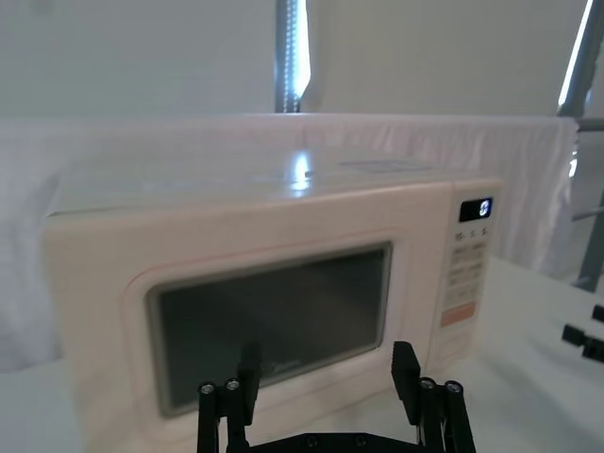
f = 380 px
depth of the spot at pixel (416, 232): 37 cm
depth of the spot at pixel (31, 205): 48 cm
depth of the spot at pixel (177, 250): 26 cm
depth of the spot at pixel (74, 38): 65 cm
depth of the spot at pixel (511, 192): 107 cm
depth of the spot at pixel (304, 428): 38 cm
